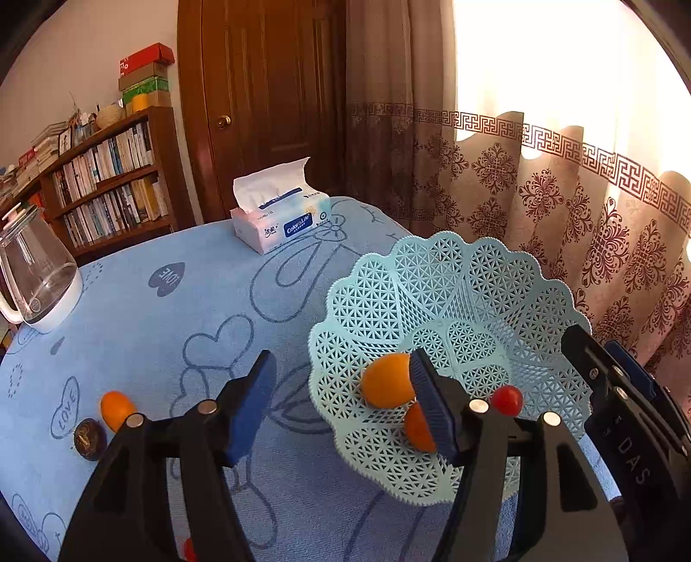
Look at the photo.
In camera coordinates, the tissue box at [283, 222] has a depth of 342 mm.
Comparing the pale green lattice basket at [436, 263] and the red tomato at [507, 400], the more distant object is the pale green lattice basket.
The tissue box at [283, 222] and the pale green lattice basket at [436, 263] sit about 206 mm from each other.
